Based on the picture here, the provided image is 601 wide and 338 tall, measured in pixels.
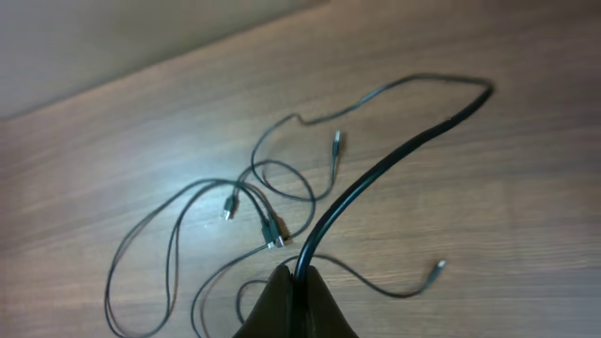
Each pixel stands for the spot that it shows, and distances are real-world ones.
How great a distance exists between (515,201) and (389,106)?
17.7 centimetres

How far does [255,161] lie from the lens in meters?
0.44

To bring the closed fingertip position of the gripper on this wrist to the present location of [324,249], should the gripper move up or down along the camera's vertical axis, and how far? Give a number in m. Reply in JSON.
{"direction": "down", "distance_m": 0.070}

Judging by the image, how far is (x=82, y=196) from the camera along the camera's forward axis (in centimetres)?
53.5

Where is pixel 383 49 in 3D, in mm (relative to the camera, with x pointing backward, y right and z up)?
(-397, 113, 156)

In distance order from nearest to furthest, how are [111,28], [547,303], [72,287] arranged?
[547,303], [111,28], [72,287]

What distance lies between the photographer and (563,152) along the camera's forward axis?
324 mm

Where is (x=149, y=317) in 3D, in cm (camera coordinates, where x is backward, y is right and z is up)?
(-46.2, -22.6, -22.9)

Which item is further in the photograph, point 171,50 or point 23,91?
point 23,91

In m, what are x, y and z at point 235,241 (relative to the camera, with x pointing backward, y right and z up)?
(-0.432, -0.088, -0.105)

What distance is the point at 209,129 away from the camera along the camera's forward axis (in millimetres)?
467

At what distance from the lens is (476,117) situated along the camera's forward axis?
0.35 metres

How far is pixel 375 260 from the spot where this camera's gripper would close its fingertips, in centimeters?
30.3

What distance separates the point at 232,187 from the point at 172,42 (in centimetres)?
25.1

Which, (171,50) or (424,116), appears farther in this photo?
(171,50)

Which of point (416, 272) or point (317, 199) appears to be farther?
point (317, 199)

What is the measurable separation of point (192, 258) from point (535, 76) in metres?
0.50

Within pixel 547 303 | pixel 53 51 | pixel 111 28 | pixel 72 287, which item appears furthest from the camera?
pixel 72 287

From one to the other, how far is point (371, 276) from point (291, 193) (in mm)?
145

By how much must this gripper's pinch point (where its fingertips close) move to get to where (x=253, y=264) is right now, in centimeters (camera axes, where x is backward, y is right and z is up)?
(-32.5, -6.1, -9.8)

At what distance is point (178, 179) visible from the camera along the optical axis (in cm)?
47.5

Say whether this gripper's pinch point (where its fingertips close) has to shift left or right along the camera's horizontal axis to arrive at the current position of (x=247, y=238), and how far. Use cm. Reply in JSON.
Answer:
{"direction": "left", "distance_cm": 7.0}

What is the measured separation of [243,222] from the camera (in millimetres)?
431

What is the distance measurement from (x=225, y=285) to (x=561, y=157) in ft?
1.43

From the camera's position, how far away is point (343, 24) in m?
0.42

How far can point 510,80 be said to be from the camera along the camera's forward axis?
1.141 ft

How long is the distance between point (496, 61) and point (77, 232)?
686 millimetres
